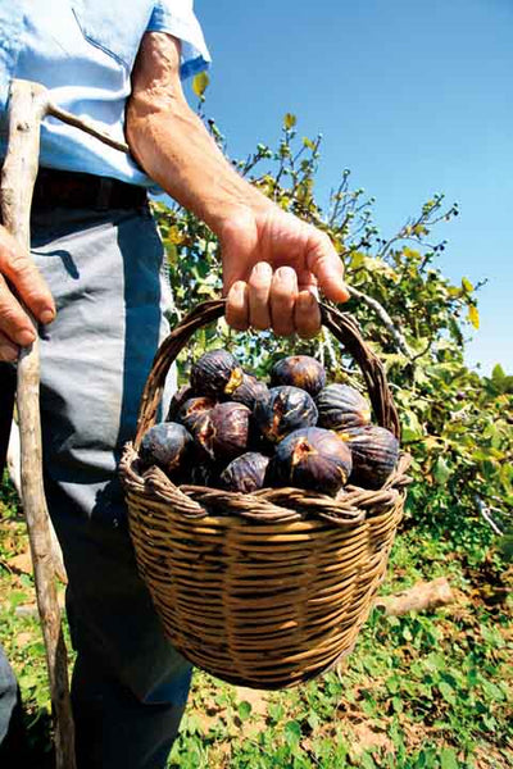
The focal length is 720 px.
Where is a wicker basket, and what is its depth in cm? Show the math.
Location: (263, 546)
Endpoints: (221, 300), (267, 688)
Span in pixels = √((267 − 221)² + (688 − 300)²) = 391 px
Physical span ≈ 27.9 cm
Distance from the camera = focal length × physical span ÷ span in pixels = 720 × 27.9 ÷ 391 = 51.4 cm
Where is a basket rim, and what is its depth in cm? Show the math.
Location: (263, 499)
Endpoints: (125, 488), (404, 494)
Span in pixels = √((404 − 125)² + (494 − 488)²) = 279 px
Physical span ≈ 19.2 cm
Distance from the camera = focal length × physical span ÷ span in pixels = 720 × 19.2 ÷ 279 = 49.5 cm
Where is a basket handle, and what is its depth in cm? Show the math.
Location: (216, 312)
Endpoints: (154, 363), (382, 368)
Span in pixels = √((382 − 154)² + (368 − 363)²) = 228 px
Physical span ≈ 19.8 cm
Distance from the camera = focal length × physical span ÷ span in pixels = 720 × 19.8 ÷ 228 = 62.5 cm
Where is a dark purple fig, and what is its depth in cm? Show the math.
Location: (311, 462)
Endpoints: (269, 464), (350, 460)
Span in pixels = √((350 − 269)² + (464 − 460)²) = 81 px
Physical span ≈ 5.8 cm
Distance from the camera = focal length × physical span ÷ span in pixels = 720 × 5.8 ÷ 81 = 51.6 cm
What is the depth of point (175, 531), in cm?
50.2
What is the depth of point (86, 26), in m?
0.673
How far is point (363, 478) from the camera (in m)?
0.569
